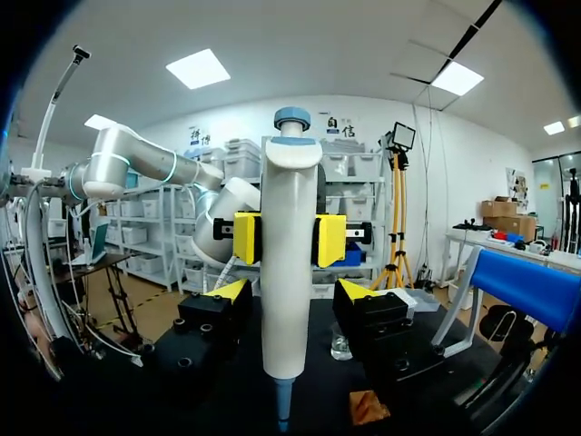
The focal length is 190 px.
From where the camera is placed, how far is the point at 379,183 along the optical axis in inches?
76.75

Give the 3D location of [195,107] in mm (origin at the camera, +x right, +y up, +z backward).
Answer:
(-1518, 1605, -2338)

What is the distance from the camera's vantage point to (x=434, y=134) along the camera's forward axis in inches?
83.32

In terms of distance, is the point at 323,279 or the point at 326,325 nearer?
the point at 326,325

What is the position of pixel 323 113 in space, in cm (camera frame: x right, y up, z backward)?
(38.2, 130.3, -226.4)

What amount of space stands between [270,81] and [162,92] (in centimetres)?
148.1

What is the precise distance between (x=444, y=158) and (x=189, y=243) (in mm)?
3593

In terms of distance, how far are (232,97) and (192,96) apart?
589mm

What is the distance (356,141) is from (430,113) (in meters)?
1.414

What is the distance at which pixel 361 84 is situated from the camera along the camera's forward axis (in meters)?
1.929

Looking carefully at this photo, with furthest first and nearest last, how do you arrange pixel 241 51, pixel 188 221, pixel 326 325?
pixel 188 221 > pixel 241 51 > pixel 326 325

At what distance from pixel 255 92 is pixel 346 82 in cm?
119.0

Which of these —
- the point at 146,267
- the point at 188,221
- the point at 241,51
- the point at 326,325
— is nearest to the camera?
the point at 326,325

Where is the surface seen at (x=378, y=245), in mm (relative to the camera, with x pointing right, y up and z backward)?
(988, -395, -2094)

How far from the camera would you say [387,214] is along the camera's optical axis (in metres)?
1.680

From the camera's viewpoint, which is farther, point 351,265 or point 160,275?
point 160,275

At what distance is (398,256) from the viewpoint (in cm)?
176.4

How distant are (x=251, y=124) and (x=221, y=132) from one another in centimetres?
45.3

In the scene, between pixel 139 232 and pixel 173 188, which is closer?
pixel 173 188

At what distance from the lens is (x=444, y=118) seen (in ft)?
6.816

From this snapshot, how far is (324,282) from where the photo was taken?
203.0 centimetres

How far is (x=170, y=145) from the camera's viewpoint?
2.488 m

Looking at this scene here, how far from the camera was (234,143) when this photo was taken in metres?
1.839
